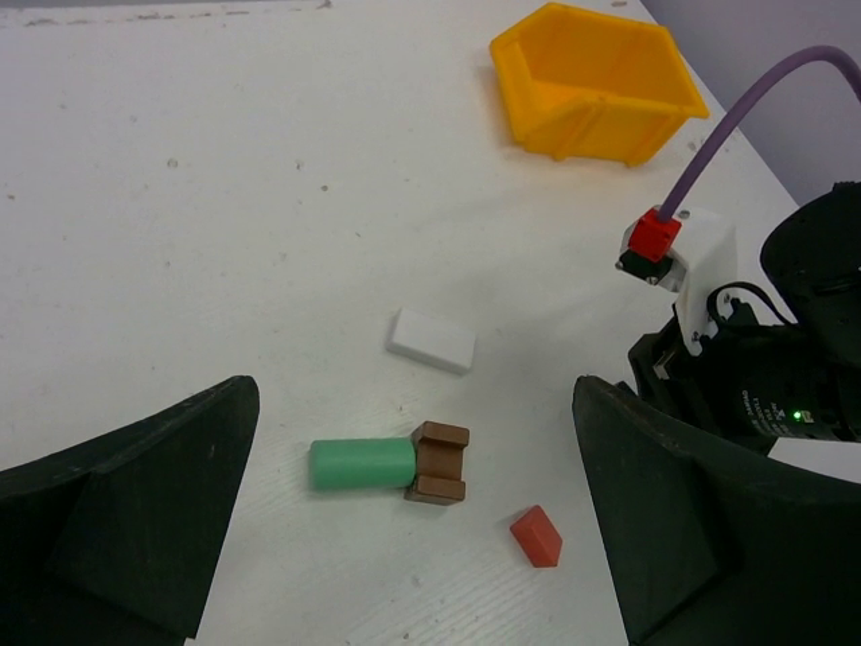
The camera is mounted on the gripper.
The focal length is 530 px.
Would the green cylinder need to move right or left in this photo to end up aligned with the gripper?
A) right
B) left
A
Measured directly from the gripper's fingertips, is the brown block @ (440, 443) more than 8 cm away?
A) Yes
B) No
A
